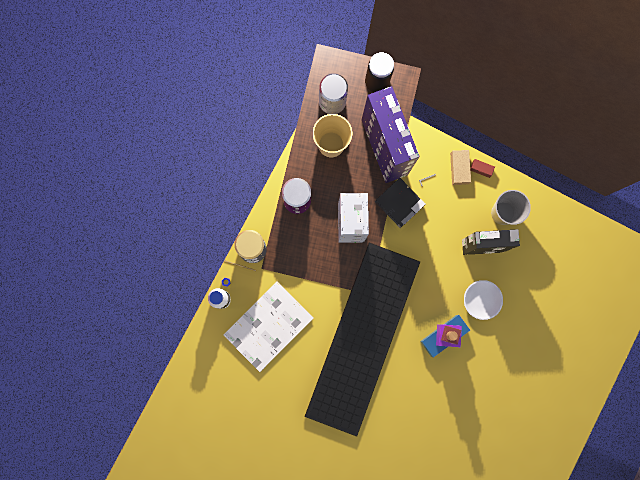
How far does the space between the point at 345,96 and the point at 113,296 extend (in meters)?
1.330

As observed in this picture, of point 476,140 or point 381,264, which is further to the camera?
point 476,140

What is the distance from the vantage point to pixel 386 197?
6.340 feet

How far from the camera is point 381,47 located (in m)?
2.605

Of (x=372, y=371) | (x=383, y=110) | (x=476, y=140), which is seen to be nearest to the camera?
(x=383, y=110)

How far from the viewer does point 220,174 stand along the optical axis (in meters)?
2.872

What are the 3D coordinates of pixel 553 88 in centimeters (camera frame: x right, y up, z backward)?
(64.4, 41.8, -225.1)

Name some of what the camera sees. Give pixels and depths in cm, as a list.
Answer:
- can (333, 93): 186.1 cm

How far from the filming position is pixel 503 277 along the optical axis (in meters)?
1.946

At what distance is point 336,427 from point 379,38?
125.5cm

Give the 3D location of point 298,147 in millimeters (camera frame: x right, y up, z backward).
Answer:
(-52, 223, -1971)

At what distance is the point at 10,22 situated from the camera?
9.585 ft

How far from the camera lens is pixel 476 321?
1934 millimetres

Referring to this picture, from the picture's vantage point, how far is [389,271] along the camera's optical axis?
75.77 inches

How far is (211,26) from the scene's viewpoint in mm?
2929

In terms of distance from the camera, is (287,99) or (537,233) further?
(287,99)

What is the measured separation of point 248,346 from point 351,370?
0.247 m

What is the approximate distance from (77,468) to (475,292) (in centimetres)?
158.2
